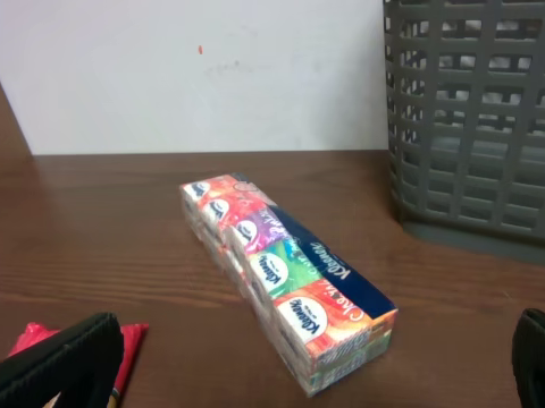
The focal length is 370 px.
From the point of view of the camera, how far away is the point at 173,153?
660 millimetres

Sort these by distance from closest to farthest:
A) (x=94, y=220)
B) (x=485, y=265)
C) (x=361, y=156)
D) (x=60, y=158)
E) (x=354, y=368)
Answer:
(x=354, y=368) → (x=485, y=265) → (x=94, y=220) → (x=361, y=156) → (x=60, y=158)

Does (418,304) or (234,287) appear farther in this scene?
(234,287)

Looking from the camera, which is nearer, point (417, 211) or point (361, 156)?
point (417, 211)

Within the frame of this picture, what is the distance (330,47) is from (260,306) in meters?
0.41

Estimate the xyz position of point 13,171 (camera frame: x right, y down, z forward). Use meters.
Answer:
(-0.437, -0.055, 0.647)

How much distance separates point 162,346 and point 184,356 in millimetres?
23

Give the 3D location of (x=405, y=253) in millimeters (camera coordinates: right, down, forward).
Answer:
(139, 52, 376)

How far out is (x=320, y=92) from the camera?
0.57 metres

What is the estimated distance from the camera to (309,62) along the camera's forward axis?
21.76 inches

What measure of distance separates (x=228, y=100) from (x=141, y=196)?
0.677ft

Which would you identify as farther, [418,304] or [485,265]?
[485,265]

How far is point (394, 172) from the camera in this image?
1.286 feet

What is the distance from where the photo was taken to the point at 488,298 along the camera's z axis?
31.3 centimetres

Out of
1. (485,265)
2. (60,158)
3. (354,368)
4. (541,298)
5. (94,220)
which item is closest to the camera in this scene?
(354,368)

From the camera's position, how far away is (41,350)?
0.07m

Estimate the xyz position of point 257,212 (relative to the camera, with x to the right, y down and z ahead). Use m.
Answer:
(-0.014, 0.008, 0.347)

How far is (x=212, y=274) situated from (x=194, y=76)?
35.2 centimetres

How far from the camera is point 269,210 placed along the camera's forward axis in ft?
1.14

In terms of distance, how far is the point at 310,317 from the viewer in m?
0.24

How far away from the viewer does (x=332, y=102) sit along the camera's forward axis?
579mm

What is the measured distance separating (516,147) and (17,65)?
0.72m

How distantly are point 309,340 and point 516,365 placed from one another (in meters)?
0.16
